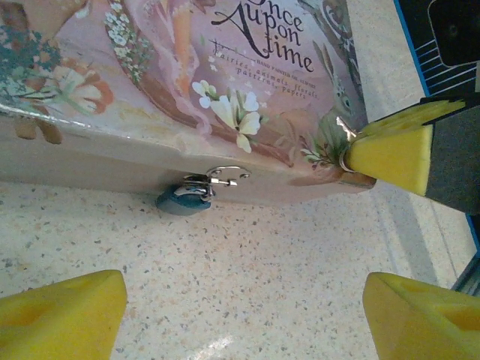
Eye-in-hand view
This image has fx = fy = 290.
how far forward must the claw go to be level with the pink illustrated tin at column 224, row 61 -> 3.1 in
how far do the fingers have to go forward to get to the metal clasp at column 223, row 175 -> 2.1 in
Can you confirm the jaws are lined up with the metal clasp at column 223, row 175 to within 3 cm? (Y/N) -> Y
